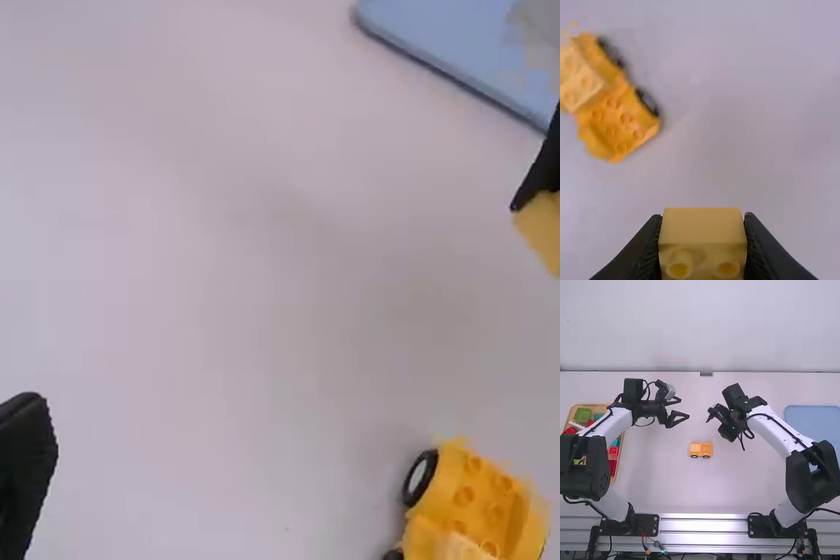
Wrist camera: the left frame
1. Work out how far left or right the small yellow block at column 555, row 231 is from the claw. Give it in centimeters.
Close to 9.3cm right.
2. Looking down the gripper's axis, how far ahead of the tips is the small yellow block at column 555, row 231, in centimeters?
13.7cm forward.
